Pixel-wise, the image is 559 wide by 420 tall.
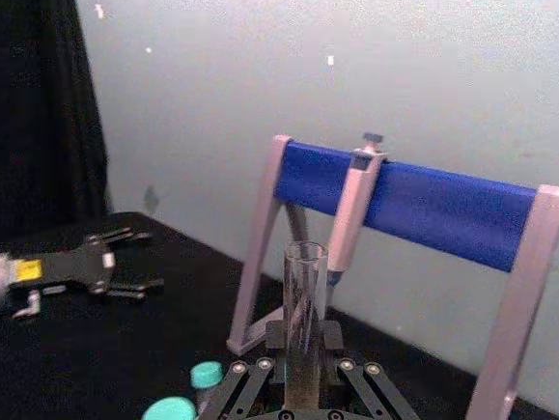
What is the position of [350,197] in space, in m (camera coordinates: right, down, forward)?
(0.067, -0.012, 0.354)

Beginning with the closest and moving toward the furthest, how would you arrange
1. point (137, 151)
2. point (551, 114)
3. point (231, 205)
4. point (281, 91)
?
point (551, 114)
point (281, 91)
point (231, 205)
point (137, 151)

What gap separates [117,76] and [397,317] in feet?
2.53

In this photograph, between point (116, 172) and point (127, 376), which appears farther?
point (116, 172)

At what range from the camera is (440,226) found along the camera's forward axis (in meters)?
0.33

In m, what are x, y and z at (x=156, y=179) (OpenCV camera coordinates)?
(-0.277, -0.070, 0.863)

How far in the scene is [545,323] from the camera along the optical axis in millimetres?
402

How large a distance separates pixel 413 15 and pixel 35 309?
1.646 ft

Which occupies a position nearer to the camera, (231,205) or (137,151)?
(231,205)

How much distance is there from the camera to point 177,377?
45.2 cm

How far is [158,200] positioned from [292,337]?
0.80 meters

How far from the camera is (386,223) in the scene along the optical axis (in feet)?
1.19

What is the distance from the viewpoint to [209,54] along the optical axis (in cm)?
64.7

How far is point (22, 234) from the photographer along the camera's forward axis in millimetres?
930

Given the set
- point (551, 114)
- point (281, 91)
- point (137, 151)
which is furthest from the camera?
point (137, 151)

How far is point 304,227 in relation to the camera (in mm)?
517

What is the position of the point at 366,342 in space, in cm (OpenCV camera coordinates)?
(12.0, 18.2, 51.9)

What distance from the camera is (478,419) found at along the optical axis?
30.5 cm

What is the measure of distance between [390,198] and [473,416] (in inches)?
7.76

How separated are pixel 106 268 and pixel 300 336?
349 mm

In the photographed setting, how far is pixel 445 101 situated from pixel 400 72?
6.4cm

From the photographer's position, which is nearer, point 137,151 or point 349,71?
point 349,71

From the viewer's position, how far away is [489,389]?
0.985 feet
